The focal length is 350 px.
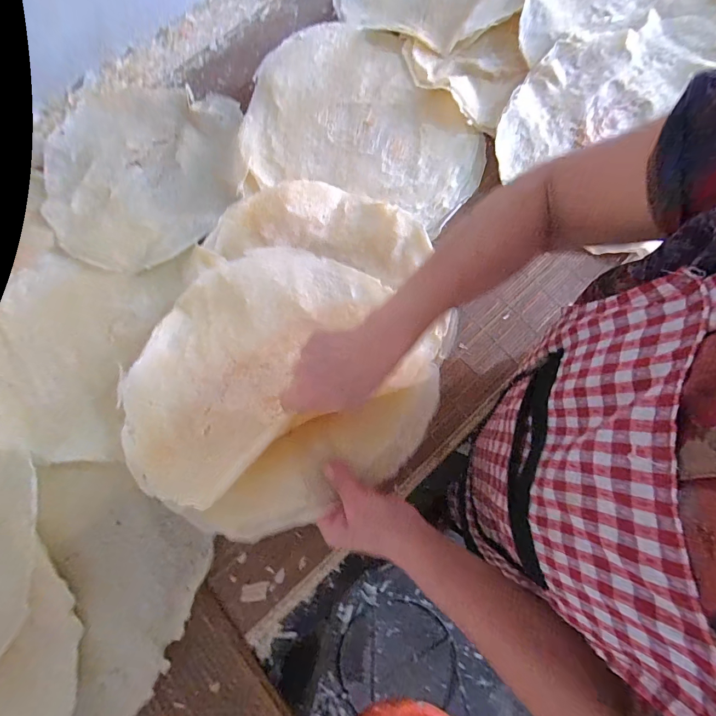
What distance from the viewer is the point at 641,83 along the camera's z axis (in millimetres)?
531

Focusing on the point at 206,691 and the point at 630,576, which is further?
the point at 206,691

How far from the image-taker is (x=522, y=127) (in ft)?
1.751

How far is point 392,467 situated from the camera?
349 millimetres

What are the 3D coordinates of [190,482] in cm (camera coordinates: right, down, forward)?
(-17.7, 13.2, 37.6)

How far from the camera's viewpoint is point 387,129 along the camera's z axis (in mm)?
564

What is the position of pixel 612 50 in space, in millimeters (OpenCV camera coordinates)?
(387, -468, 537)

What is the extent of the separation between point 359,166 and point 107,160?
408 mm

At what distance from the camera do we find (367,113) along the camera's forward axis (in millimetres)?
572

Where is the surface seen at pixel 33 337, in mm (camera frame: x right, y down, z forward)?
(-443, -28, 484)

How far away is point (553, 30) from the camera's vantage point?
22.24 inches

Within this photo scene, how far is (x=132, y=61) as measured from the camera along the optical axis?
0.621 meters

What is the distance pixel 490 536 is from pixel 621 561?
0.573 feet

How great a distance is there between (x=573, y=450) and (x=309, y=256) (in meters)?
0.399

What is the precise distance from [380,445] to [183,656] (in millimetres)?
303

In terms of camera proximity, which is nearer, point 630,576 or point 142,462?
point 630,576

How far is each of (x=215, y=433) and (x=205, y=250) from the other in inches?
10.37

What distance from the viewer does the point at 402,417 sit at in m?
0.371

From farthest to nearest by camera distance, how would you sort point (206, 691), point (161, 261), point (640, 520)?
point (161, 261) > point (206, 691) > point (640, 520)

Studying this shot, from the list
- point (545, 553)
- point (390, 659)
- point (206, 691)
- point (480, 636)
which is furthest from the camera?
point (390, 659)

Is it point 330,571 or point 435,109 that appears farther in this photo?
point 435,109

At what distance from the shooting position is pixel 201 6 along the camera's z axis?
0.639 meters

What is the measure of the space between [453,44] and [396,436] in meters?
0.652
